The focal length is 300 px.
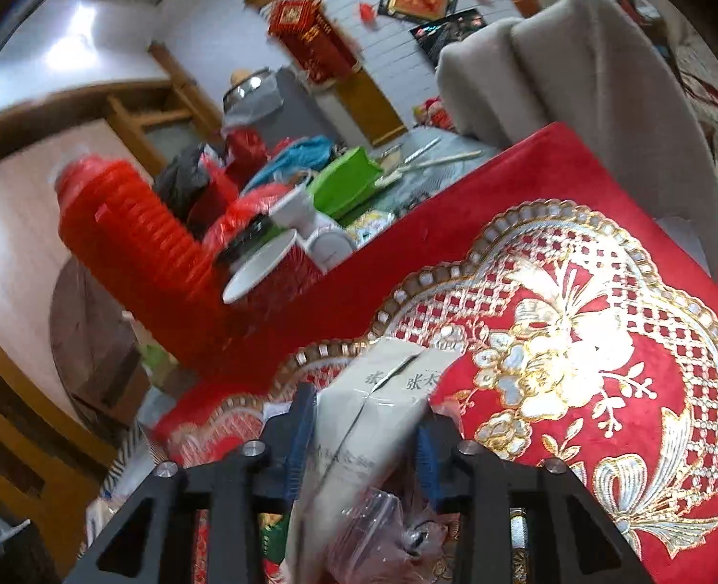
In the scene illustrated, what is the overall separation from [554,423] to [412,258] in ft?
0.439

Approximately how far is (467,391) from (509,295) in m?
0.067

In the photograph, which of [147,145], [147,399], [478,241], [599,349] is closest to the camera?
[599,349]

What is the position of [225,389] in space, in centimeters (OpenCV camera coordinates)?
(-13.5, 9.7, 26.7)

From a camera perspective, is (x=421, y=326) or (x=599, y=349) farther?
(x=421, y=326)

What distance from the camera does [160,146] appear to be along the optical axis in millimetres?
1581

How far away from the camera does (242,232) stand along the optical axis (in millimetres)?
321

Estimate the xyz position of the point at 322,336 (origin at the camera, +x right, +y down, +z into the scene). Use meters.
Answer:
(-0.028, 0.034, 0.219)

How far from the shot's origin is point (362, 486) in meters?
0.082

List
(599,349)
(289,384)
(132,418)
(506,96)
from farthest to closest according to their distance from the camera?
1. (132,418)
2. (506,96)
3. (289,384)
4. (599,349)

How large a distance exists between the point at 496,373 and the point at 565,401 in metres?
0.043

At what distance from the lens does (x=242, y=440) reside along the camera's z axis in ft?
0.720

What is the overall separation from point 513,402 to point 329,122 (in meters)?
2.076

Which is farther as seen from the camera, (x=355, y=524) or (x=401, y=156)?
(x=401, y=156)

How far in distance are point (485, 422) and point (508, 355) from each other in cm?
4.0

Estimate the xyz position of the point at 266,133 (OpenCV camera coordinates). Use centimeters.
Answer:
(-58.6, -103.9, 165.5)

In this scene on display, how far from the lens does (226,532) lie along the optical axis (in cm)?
4.2

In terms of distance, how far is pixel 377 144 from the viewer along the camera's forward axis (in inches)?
96.71

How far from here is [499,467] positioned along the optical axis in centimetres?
6.5

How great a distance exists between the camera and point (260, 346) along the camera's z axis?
23.5 cm

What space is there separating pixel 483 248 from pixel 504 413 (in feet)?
0.348

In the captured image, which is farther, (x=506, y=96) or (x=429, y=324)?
(x=506, y=96)

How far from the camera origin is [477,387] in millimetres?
144
